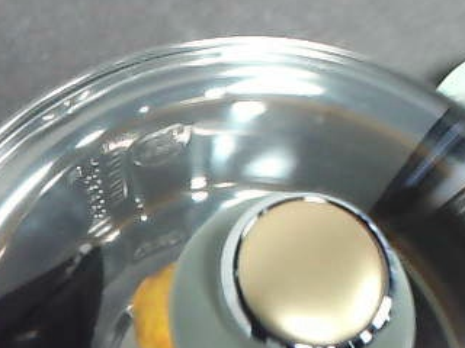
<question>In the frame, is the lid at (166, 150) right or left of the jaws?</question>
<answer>Left.</answer>
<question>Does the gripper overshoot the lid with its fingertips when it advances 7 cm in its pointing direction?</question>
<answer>No.</answer>
